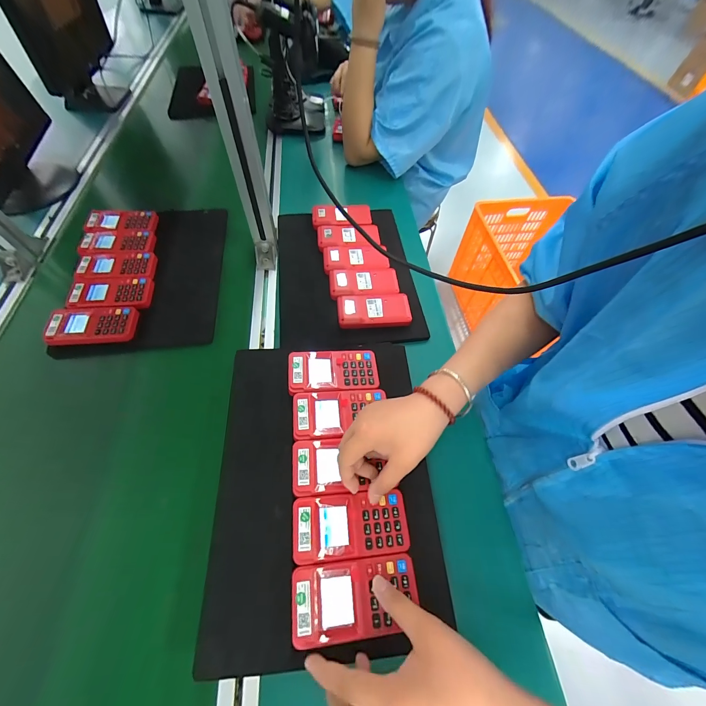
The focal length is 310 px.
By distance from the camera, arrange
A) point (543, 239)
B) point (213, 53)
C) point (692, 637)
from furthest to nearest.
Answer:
point (213, 53), point (543, 239), point (692, 637)

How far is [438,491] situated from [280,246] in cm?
53.1

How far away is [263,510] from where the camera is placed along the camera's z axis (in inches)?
13.83

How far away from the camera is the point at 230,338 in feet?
1.71

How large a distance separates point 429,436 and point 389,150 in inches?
25.89

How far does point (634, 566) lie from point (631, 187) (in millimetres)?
259

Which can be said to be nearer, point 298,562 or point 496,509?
point 298,562

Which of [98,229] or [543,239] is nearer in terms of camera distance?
[543,239]

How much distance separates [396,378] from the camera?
48.4 centimetres

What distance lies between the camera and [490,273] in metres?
1.20

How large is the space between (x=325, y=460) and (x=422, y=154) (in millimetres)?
709

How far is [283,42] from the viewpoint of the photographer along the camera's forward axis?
2.578 ft

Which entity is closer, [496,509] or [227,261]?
[496,509]

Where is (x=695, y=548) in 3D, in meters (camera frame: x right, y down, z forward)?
(0.205, 0.117, 0.185)

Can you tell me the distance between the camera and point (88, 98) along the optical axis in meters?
0.88

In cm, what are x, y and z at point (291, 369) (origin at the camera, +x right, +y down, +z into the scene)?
(-8.2, 2.2, 41.4)

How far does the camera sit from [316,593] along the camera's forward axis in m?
0.30

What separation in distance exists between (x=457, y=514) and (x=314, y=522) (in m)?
0.22

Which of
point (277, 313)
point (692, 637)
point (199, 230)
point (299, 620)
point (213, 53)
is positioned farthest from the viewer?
point (199, 230)

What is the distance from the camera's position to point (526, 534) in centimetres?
37.6

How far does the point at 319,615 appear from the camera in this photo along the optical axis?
0.941 ft

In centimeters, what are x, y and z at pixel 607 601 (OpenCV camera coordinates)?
(22.3, 21.9, 27.2)

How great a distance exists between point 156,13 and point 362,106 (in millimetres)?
1266
